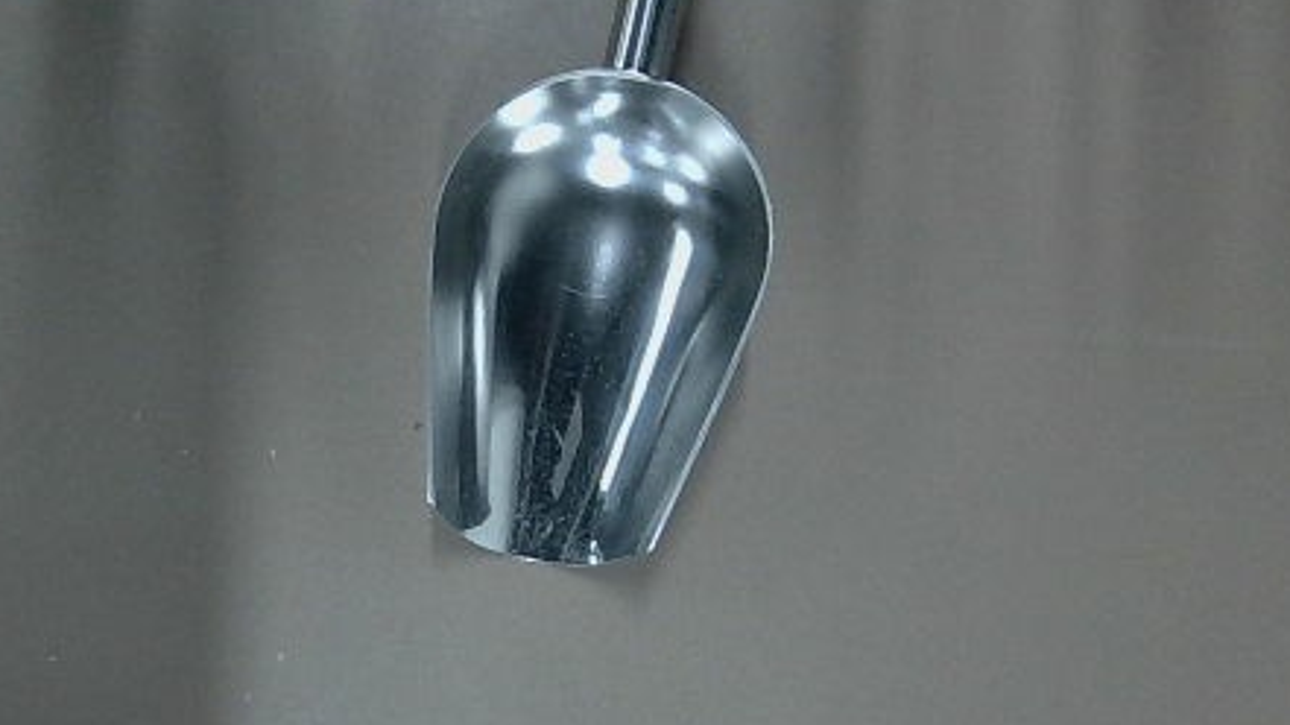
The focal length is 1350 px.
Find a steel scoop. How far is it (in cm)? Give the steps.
Pixel: (592, 352)
Edges: (469, 143), (750, 150)
Span in the image = sqrt((750 - 469)^2 + (150 - 143)^2) = 281 px
Physical span: about 8.1 cm
Distance = focal length * physical span / span in the image = 1350 * 8.1 / 281 = 38.9 cm
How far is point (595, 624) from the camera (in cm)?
42.8
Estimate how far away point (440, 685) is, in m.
0.426
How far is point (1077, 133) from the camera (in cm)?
43.4
